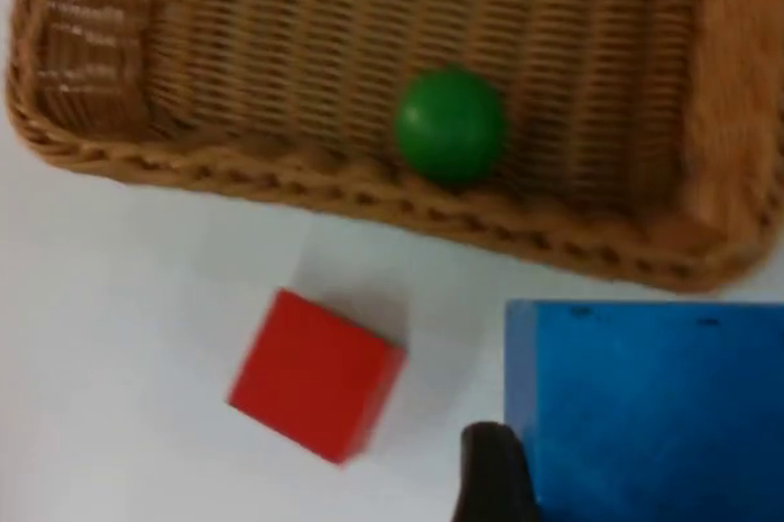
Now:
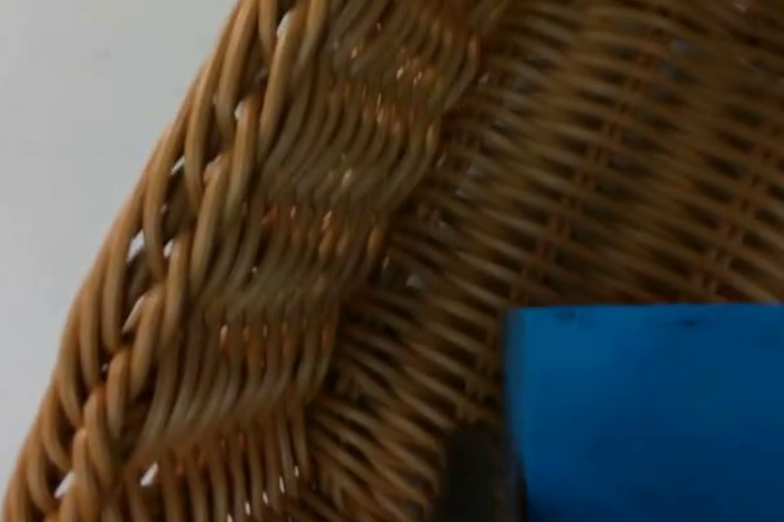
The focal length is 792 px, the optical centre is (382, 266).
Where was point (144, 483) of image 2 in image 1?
[64, 90]
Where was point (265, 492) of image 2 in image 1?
[127, 111]
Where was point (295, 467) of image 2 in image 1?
[142, 105]
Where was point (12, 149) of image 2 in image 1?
out of view
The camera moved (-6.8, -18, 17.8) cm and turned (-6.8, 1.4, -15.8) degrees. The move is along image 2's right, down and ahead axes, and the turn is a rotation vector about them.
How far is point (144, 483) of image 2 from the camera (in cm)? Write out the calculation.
Same point in image 1: (64, 90)
Lens distortion: small
Without the rotation = (64, 90) rotated by (6.8, -1.4, 15.8) degrees = (104, -101)
Shift in y = -101 - 483 = -584 px
Pixels from centre = -101 - 266 = -367 px
Depth = (focal length * move down - pixels from centre * move ahead) / shift = (792 * (-18) - (-367) * 17.8) / (-584) = (-14256 - (-6532.6)) / (-584) = -7723.4 / (-584) = 13.2 cm
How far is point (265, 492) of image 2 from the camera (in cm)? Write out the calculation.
Same point in image 1: (127, 111)
Lens distortion: small
Without the rotation = (127, 111) rotated by (6.8, -1.4, 15.8) degrees = (164, -60)
Shift in y = -60 - 492 = -552 px
Pixels from centre = -60 - 266 = -326 px
Depth = (focal length * move down - pixels from centre * move ahead) / shift = (792 * (-18) - (-326) * 17.8) / (-552) = (-14256 - (-5802.8)) / (-552) = -8453.2 / (-552) = 15.3 cm
